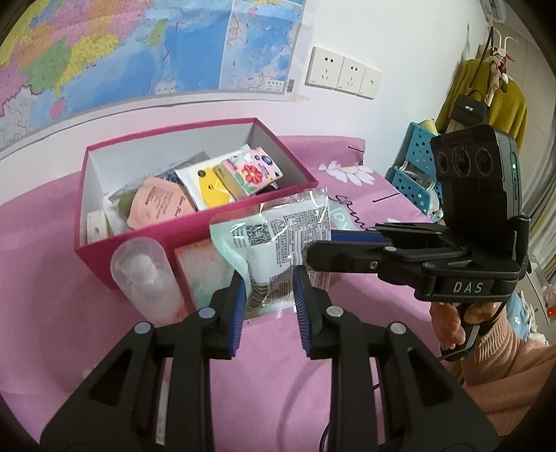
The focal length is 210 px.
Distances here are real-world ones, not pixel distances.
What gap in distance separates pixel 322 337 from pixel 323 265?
0.06m

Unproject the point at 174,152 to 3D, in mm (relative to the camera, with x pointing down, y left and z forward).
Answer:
(-105, 150, 305)

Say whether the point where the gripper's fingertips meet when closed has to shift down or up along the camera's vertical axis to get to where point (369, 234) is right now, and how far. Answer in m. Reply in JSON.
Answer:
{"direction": "up", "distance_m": 0.023}

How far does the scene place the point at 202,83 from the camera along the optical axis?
0.28 metres

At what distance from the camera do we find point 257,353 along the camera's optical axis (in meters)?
0.19

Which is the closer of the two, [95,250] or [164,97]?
[95,250]

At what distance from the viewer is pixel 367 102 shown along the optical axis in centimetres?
47.5

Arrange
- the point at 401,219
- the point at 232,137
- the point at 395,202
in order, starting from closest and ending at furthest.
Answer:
the point at 232,137
the point at 401,219
the point at 395,202

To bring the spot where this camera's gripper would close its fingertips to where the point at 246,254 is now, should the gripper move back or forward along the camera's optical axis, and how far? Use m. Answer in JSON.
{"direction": "back", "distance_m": 0.021}

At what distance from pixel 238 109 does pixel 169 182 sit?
0.20 meters

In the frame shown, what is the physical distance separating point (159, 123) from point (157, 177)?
0.422ft

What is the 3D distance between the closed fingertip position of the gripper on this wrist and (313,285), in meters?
0.03

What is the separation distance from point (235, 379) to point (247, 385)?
0.01 meters

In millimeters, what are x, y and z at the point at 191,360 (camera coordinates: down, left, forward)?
(44, 24, 53)

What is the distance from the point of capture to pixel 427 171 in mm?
667

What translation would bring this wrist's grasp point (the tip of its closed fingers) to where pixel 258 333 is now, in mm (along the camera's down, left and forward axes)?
(88, 11, 75)

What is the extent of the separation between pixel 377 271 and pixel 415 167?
86.1cm

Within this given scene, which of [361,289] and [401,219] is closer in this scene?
[361,289]

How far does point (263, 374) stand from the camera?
17.3cm

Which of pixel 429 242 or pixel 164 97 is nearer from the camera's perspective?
pixel 429 242

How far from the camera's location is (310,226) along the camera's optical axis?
4.89 inches

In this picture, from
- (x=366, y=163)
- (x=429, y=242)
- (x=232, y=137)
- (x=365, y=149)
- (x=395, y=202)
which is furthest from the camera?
(x=366, y=163)

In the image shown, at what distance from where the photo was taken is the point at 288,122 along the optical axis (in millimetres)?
420

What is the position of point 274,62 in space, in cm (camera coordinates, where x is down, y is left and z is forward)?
(-27.6, -0.8, 30.6)

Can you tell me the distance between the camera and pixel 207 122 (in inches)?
11.70

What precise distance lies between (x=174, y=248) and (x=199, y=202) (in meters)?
0.06

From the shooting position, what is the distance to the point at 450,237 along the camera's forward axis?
12.2cm
